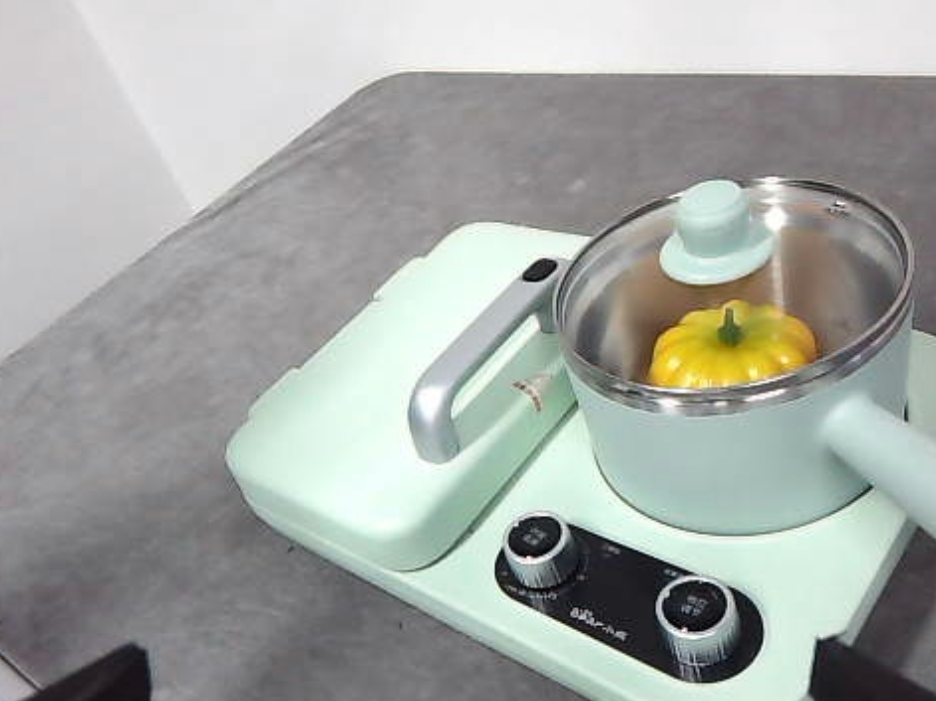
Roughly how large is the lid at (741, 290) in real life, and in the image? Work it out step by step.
Physical size ≈ 15.3 cm
Endpoints: (561, 333), (911, 251)
Size in pixels = √((911 - 561)² + (333 - 251)²) = 359 px
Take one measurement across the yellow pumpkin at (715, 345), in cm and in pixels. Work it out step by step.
Physical size ≈ 7.2 cm
Endpoints: (654, 356), (807, 329)
Size in pixels = √((807 - 654)² + (356 - 329)²) = 155 px
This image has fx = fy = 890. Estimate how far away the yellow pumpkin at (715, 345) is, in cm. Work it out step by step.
Distance from the camera = focal length × physical size / size in pixels = 890 × 7.2 / 155 = 41.3 cm
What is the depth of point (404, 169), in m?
0.923
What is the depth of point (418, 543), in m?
0.448
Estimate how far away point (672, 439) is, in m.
0.385
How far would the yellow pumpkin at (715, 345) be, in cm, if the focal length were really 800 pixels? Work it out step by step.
Distance from the camera = focal length × physical size / size in pixels = 800 × 7.2 / 155 = 37.2 cm
